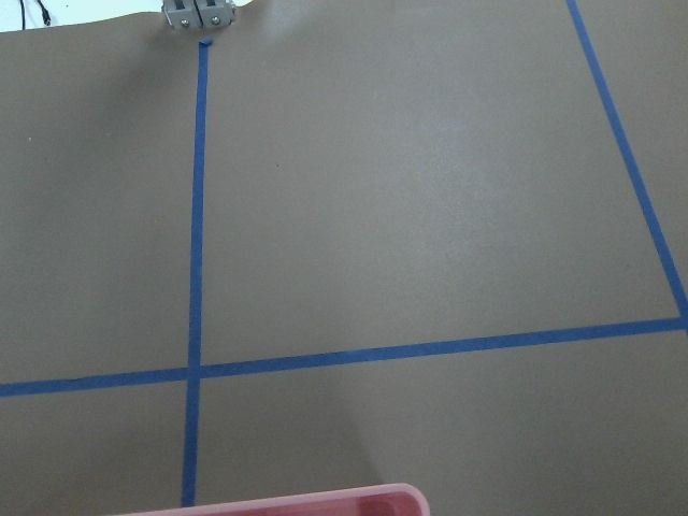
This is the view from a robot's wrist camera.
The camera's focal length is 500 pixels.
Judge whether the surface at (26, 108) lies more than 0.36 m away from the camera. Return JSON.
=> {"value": true}
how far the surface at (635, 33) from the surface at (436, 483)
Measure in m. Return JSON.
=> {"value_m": 0.491}
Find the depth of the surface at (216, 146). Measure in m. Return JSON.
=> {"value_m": 0.479}
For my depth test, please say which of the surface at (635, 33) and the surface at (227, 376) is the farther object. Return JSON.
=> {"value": "surface at (635, 33)"}
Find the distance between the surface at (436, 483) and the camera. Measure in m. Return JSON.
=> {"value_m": 0.353}
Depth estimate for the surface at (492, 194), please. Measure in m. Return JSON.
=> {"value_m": 0.447}
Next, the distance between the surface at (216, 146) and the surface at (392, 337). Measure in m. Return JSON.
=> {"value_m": 0.249}
